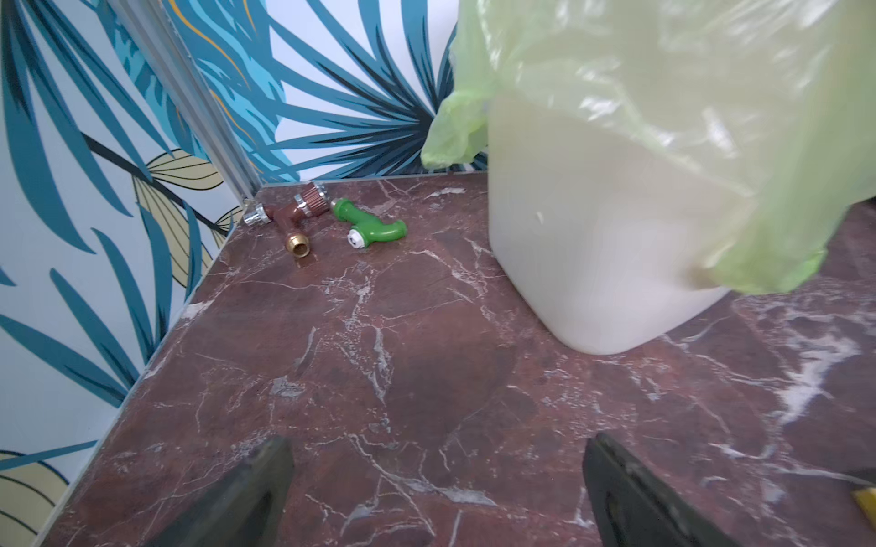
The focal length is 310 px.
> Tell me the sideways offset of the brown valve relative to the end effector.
7.1 inches left
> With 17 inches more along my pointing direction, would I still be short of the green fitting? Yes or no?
no
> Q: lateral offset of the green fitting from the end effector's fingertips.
2.9 inches left
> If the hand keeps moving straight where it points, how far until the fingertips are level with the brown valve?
12.1 inches
